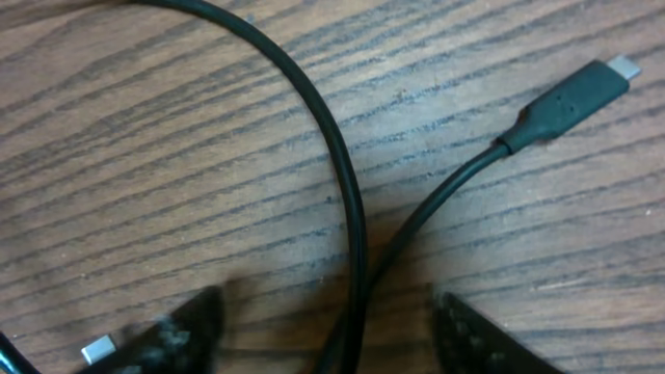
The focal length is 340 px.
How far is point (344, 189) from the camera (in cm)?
10.3
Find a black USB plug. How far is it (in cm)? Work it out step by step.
Pixel: (596, 84)
Opposite edges: (506, 145), (631, 61)
Apparent span = √((631 − 506)² + (145 − 61)²) = 151 px
True span ≈ 4.3 cm
Distance from the camera = focal length × true span / apparent span = 340 × 4.3 / 151 = 9.7 cm
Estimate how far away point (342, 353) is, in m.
0.100
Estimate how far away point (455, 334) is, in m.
0.086
